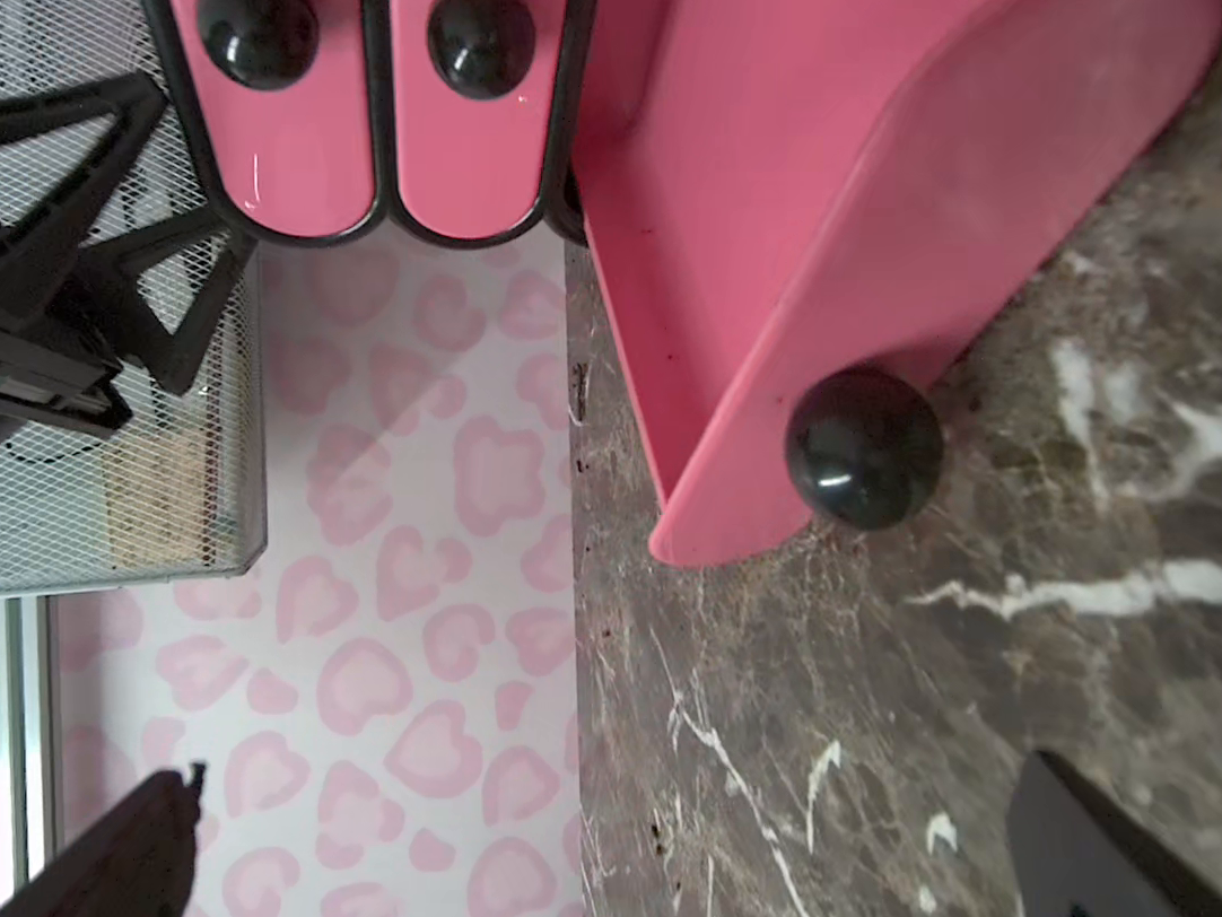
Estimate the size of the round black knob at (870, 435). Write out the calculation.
True span ≈ 2.9 cm
Edges: (834, 521), (896, 377)
Span in the image = √((896 − 834)² + (521 − 377)²) = 157 px
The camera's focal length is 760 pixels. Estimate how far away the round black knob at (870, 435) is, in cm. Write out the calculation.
Distance from the camera = focal length × true span ÷ span in the image = 760 × 2.9 ÷ 157 = 14.0 cm
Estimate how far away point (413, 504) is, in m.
0.606
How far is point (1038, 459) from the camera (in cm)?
14.3
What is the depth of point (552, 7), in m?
0.223
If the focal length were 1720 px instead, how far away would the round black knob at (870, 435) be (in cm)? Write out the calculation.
Distance from the camera = focal length × true span ÷ span in the image = 1720 × 2.9 ÷ 157 = 31.8 cm
